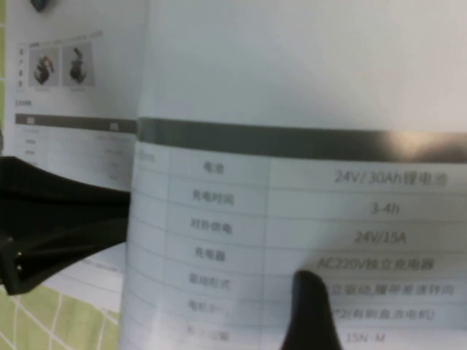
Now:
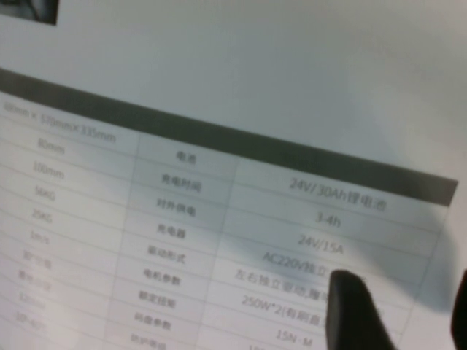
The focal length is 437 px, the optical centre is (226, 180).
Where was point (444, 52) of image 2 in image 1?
out of view
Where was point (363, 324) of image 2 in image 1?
on the gripper
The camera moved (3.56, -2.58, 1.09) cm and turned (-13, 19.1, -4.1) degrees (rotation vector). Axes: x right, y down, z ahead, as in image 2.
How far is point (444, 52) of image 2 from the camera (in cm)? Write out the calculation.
Same point in image 1: out of view, so can't triangulate
Depth by eye ≈ 10.9 cm
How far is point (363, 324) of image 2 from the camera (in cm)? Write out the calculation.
Same point in image 1: it moves with the camera, so can't triangulate
Depth by eye ≈ 8.8 cm
